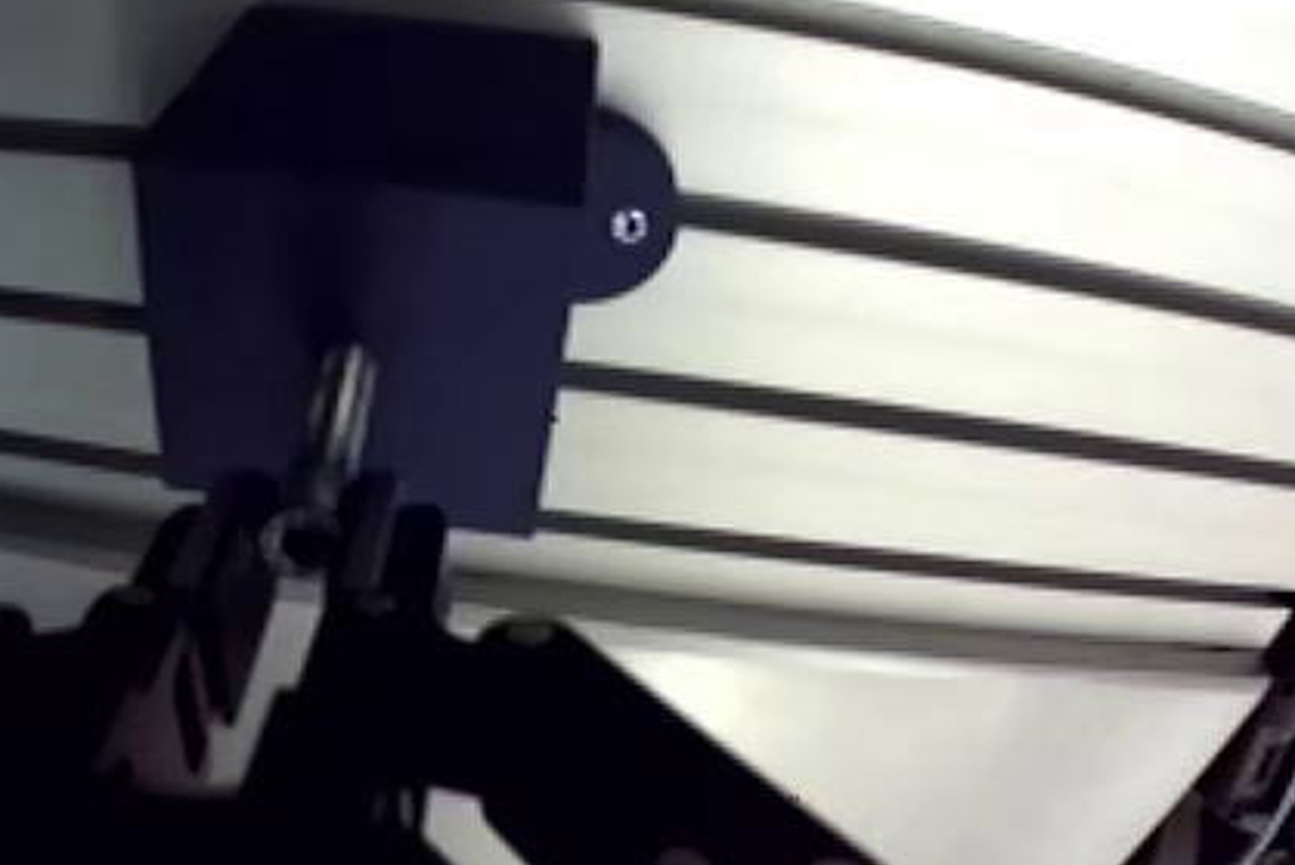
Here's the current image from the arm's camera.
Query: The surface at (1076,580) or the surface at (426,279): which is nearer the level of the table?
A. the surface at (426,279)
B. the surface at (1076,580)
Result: B.
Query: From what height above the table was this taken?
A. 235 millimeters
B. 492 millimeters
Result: A.
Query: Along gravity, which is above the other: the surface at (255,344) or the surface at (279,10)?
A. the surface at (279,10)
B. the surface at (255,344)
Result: B.
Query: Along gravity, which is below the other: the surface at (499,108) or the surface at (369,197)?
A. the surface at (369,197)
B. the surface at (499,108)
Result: B.
